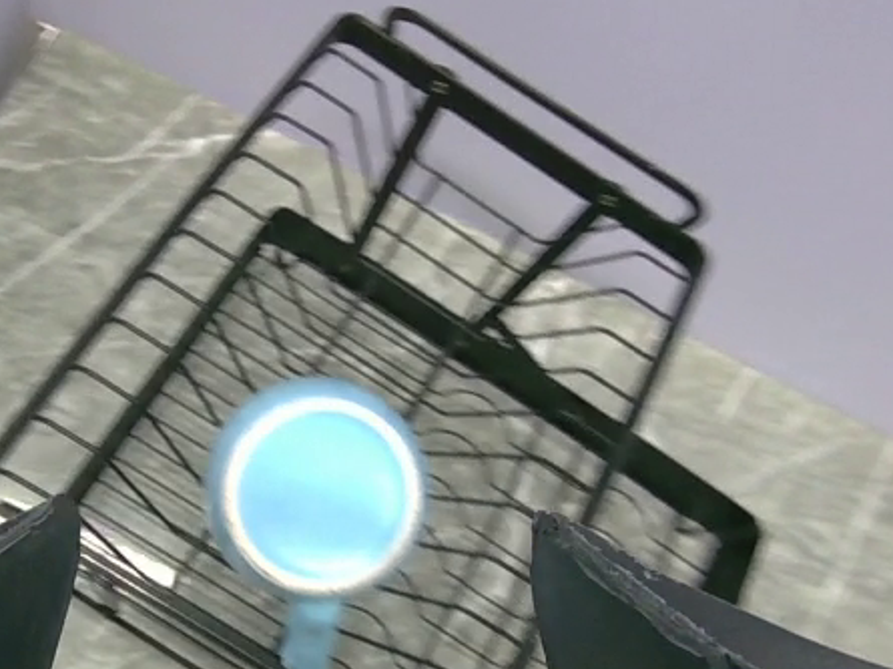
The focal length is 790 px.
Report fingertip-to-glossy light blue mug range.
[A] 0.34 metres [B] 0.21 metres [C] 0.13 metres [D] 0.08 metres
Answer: [D] 0.08 metres
